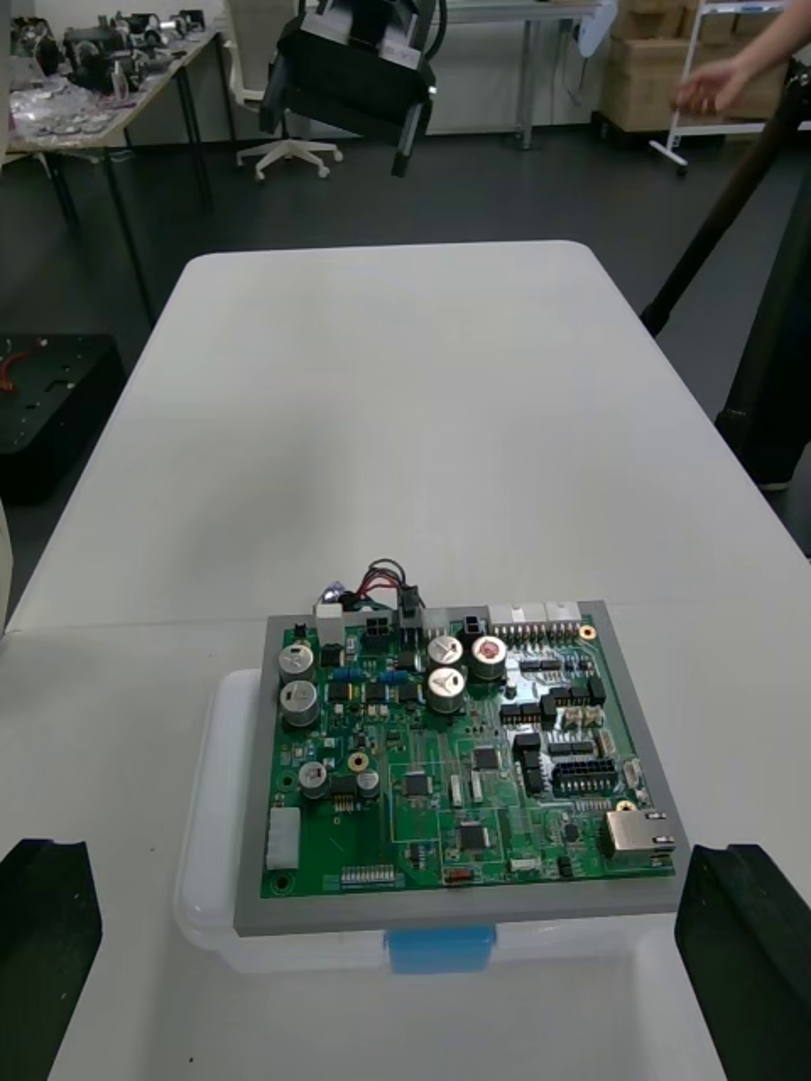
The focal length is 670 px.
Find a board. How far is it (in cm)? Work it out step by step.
Position in the image: (548, 764)
Opposite edges: (272, 759), (631, 739)
Apparent size = √((631 - 272)² + (759 - 739)²) = 360 px
Physical size ≈ 17.2 cm
Distance from the camera = focal length × physical size / apparent size = 670 × 17.2 / 360 = 32.0 cm
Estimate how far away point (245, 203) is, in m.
3.916
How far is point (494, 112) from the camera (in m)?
4.681
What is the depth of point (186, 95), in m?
3.564
